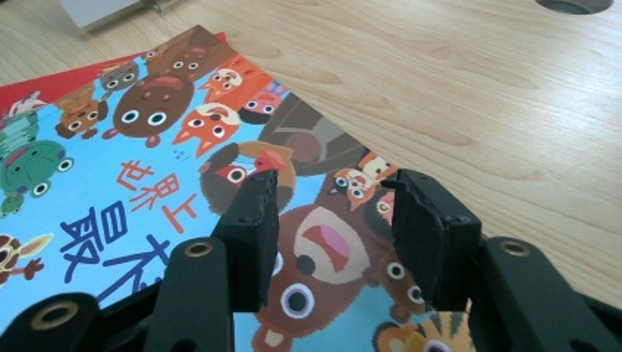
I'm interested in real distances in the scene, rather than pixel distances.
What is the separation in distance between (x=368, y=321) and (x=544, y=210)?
0.10m

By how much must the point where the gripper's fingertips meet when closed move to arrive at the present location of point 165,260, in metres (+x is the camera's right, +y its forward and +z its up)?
(-0.065, 0.009, -0.026)

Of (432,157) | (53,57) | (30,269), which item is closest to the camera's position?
(30,269)

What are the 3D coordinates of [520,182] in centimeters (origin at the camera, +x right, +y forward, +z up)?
(9.9, 14.9, -0.3)

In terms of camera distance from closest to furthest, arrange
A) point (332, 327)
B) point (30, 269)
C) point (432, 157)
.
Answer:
point (332, 327) < point (30, 269) < point (432, 157)

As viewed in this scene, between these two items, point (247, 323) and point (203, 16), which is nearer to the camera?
point (247, 323)

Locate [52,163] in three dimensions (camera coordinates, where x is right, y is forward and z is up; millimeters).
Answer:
(-126, 154, 6)

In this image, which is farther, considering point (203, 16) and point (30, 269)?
point (203, 16)

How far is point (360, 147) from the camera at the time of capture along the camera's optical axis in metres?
0.14

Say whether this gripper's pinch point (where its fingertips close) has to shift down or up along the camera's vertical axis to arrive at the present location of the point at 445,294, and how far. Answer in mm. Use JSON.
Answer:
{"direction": "down", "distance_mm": 20}

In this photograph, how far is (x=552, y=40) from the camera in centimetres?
20.1

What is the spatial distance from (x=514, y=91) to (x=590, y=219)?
8.0 centimetres

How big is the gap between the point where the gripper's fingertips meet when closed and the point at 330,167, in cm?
2.7

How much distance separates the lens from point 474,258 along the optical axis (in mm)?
67

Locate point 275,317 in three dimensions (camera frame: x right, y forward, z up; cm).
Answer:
(-1.2, 10.7, -4.8)

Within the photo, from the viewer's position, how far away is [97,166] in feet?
0.49

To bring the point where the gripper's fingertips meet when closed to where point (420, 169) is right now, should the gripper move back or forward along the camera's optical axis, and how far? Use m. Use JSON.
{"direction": "forward", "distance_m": 0.046}

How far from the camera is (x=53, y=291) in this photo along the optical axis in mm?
119

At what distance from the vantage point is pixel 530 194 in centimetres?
14.5

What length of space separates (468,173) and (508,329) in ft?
0.38

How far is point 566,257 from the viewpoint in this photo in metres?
0.13

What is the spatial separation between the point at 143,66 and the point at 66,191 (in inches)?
3.40

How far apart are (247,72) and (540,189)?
15.9 centimetres

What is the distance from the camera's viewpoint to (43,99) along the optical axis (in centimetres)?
19.8

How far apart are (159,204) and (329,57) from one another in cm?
14.1

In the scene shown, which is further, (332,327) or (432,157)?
(432,157)

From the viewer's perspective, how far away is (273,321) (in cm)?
10.6
